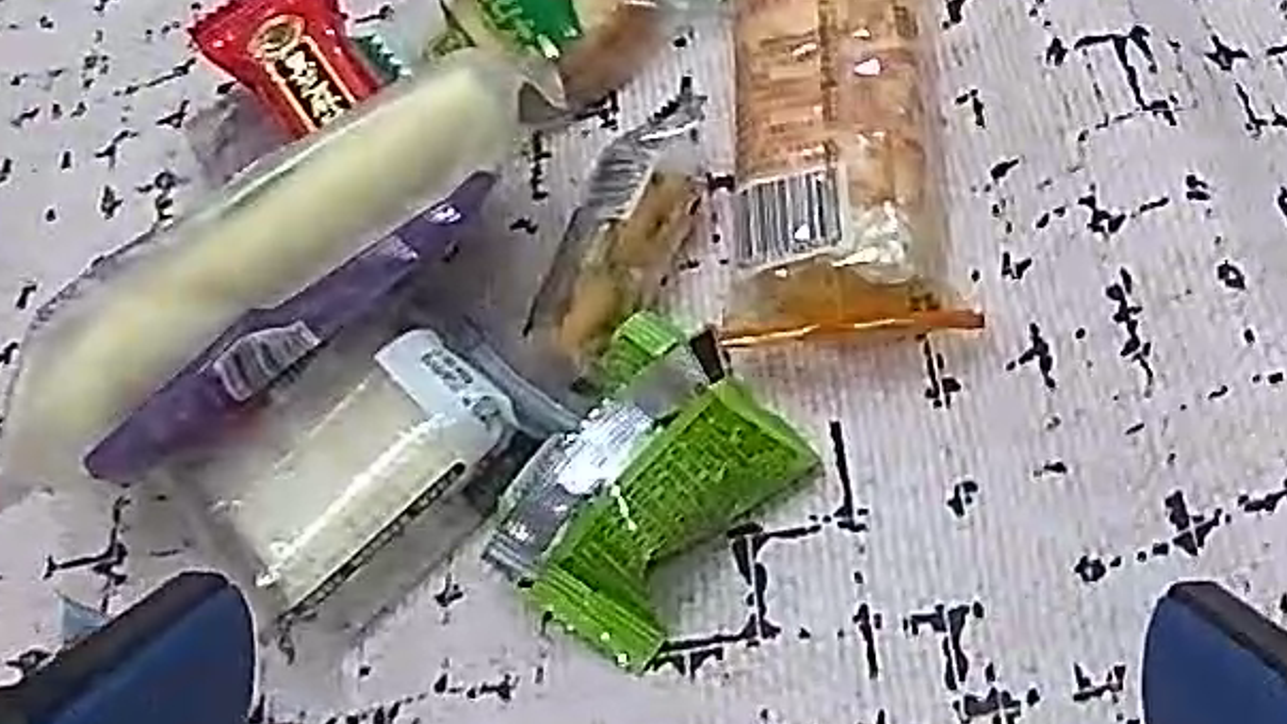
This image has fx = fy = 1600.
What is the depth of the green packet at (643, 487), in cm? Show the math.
Real size ≈ 5.6 cm
Edges: (539, 611), (733, 382)
Apparent size = √((733 − 539)² + (611 − 382)²) = 300 px
Depth = focal length × real size / apparent size = 1600 × 5.6 / 300 = 29.9 cm
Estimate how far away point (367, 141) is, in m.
0.303
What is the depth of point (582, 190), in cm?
35.8
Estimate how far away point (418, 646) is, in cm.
29.8
